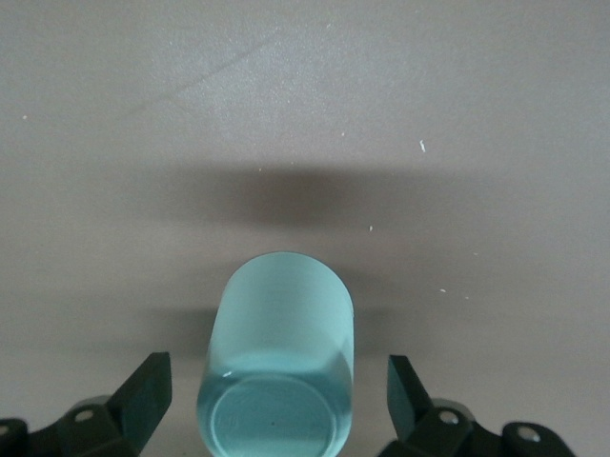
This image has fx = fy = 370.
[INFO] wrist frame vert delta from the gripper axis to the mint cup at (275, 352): 26 millimeters up.
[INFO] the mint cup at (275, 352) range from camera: 118 millimeters.
